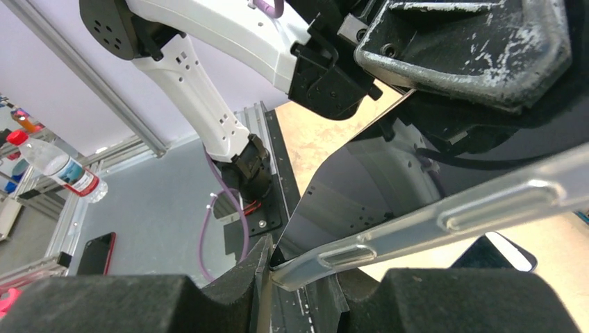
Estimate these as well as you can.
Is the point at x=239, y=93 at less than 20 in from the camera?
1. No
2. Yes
1
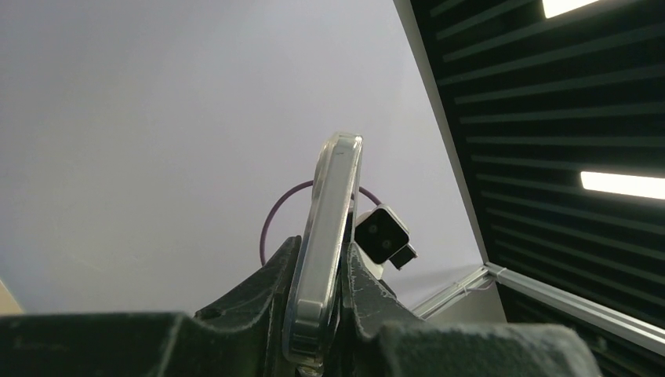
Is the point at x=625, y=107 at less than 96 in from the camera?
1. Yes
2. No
1
